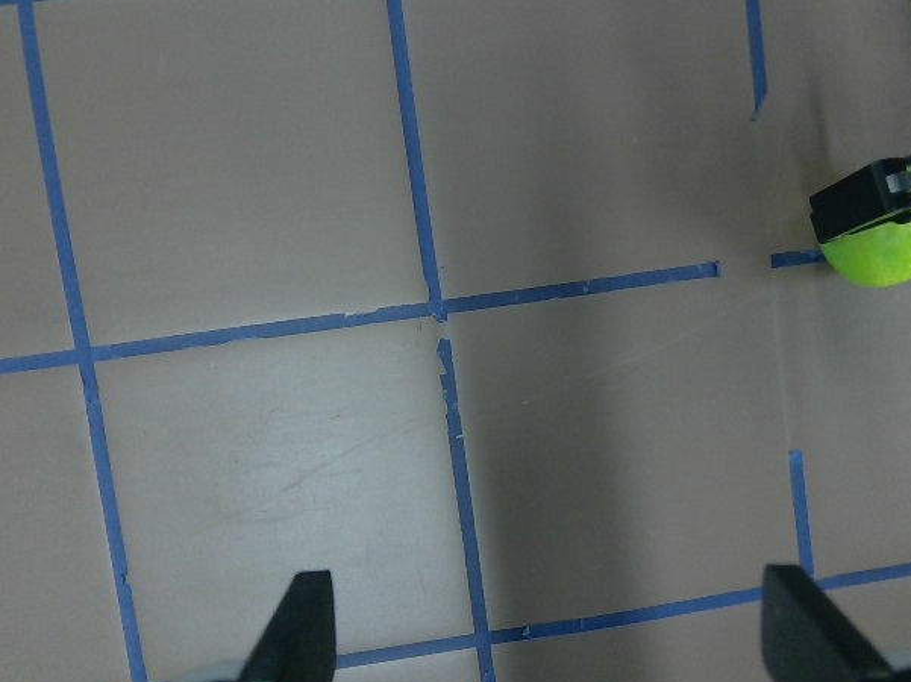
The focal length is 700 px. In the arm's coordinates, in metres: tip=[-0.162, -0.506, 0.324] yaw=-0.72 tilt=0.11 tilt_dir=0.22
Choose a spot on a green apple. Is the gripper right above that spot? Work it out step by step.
Green apple: pixel (890, 244)
Where the gripper would land: (480, 403)
Error right in the picture ≈ 0.249 m
Error up in the picture ≈ 0.099 m
Picture right, in the arm's axes = (cos(yaw), sin(yaw)) = (cos(-0.72), sin(-0.72)) = (0.752, -0.659)
Picture up, in the arm's axes = (-sin(yaw), cos(yaw)) = (0.659, 0.752)
Move = error right * picture right + error up * picture up = 0.249 * (0.752, -0.659) + 0.099 * (0.659, 0.752) = (0.252, -0.090) m
New position = tip + move = (-0.162, -0.506) + (0.252, -0.090) = (0.090, -0.596) m
Distance to move = sqrt(0.252^2 + (-0.090)^2) = 0.268 m
Lined up (within 0.02 m)? 0.268 >= 0.02, so no
